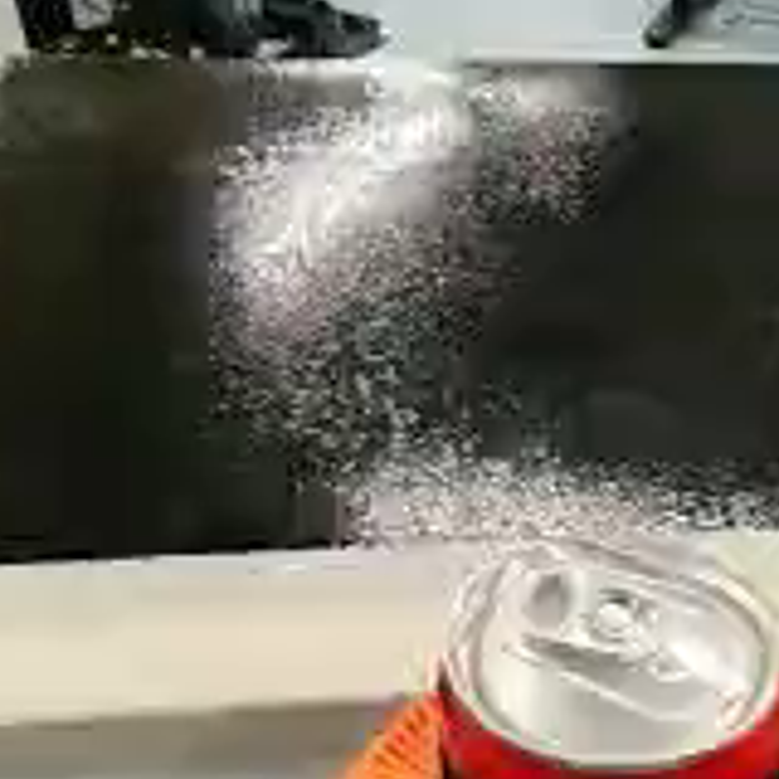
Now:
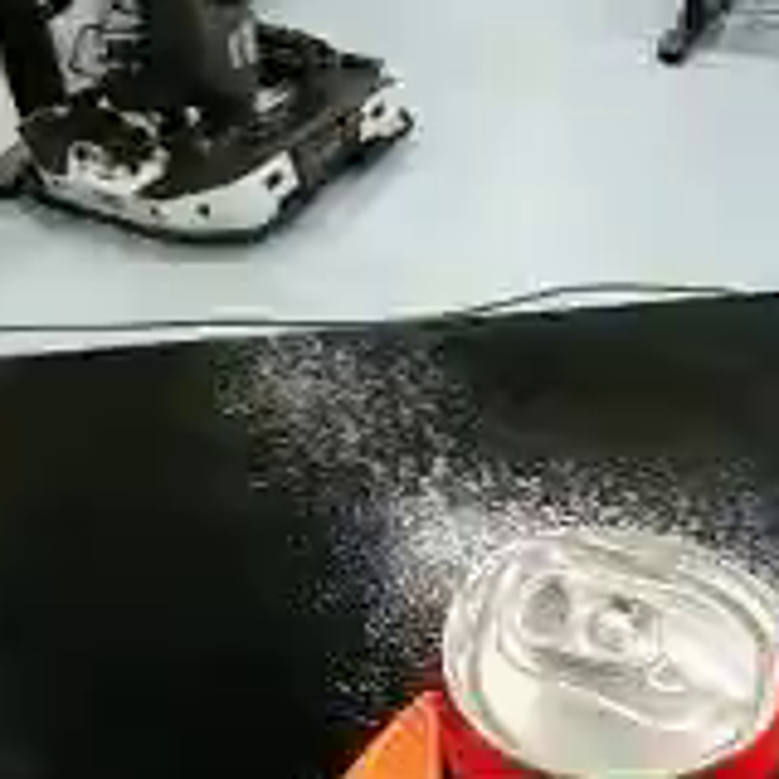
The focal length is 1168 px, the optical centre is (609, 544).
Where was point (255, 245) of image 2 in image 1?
hidden
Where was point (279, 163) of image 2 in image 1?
hidden
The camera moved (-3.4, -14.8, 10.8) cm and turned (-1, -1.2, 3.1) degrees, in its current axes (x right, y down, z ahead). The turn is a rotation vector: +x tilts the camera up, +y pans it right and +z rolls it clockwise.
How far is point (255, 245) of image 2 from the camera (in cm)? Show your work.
In image 1: hidden, so can't triangulate
Depth: about 207.0 cm
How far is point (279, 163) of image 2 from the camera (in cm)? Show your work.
In image 1: hidden, so can't triangulate
Depth: about 204.8 cm
